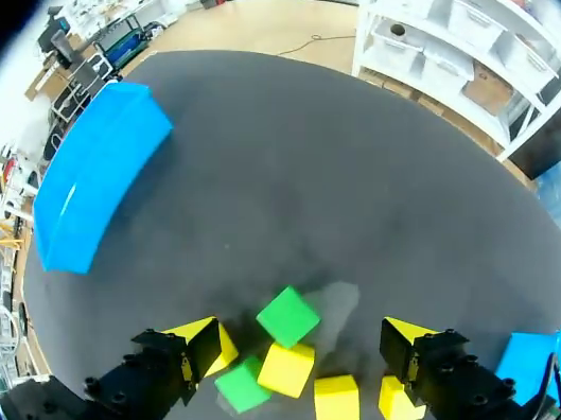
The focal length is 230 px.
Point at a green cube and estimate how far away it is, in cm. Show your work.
Location: (287, 318)
Edge pixels: (272, 301), (304, 336)
Size in pixels = sqrt((304 - 272)^2 + (336 - 301)^2) = 47 px
Actual size ≈ 3.0 cm
Distance from the camera = focal length * actual size / size in pixels = 230 * 3.0 / 47 = 14.7 cm
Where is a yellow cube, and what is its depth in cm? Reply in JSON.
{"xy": [285, 371], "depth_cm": 12.5}
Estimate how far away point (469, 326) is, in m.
0.149
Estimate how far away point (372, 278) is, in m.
0.164
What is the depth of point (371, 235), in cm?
17.0
